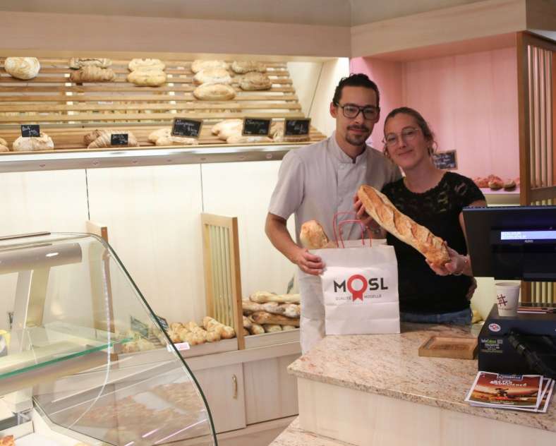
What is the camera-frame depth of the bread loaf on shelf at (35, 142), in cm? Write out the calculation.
Edges: (12, 144), (53, 142)
Real span parallel to the image plane ≈ 20.2 cm
Apparent span = √((53 − 12)² + (144 − 142)²) = 41 px
Focal length ≈ 650 px
Depth = focal length × real span / apparent span = 650 × 20.2 / 41 = 320.2 cm
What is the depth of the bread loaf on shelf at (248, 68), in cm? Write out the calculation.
Edges: (230, 67), (266, 68)
Real span parallel to the image plane ≈ 21.7 cm
Apparent span = √((266 − 230)² + (68 − 67)²) = 36 px
Depth = focal length × real span / apparent span = 650 × 21.7 / 36 = 391.8 cm
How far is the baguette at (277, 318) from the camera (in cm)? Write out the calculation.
Edges: (249, 316), (299, 319)
Real span parallel to the image plane ≈ 28.8 cm
Apparent span = √((299 − 249)² + (319 − 316)²) = 50 px
Depth = focal length × real span / apparent span = 650 × 28.8 / 50 = 374.4 cm
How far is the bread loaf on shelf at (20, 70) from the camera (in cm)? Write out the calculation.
Edges: (3, 67), (40, 67)
Real span parallel to the image plane ≈ 19.3 cm
Apparent span = 40 − 3 = 37 px
Depth = focal length × real span / apparent span = 650 × 19.3 / 37 = 339.1 cm
